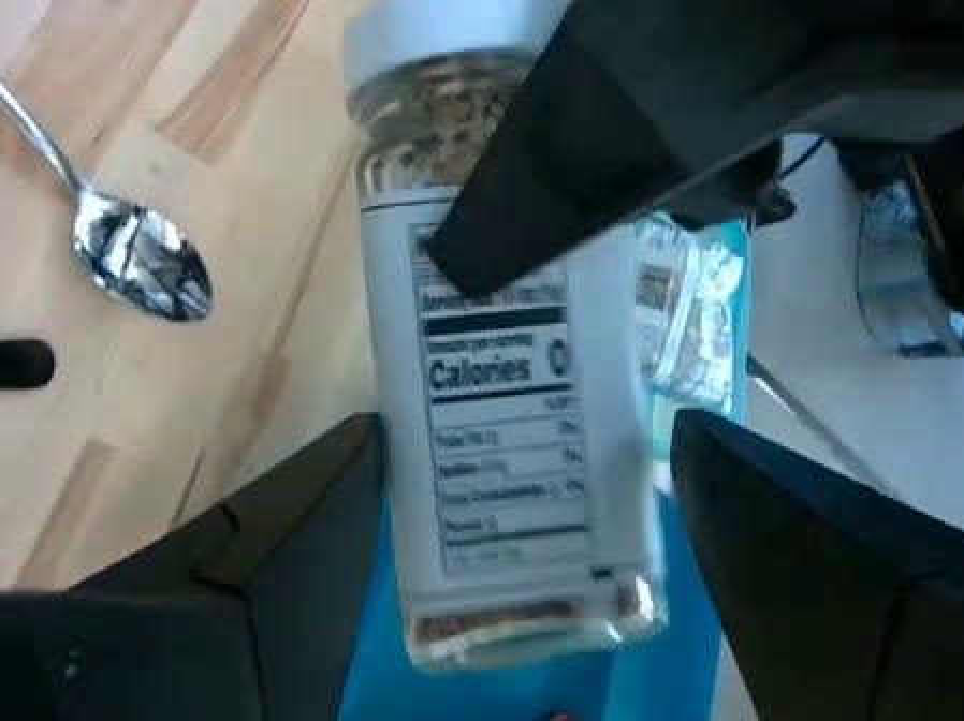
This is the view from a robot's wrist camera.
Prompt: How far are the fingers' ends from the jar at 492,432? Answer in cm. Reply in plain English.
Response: The Euclidean distance from the gripper fingertips to the jar at 492,432 is 0.9 centimeters.

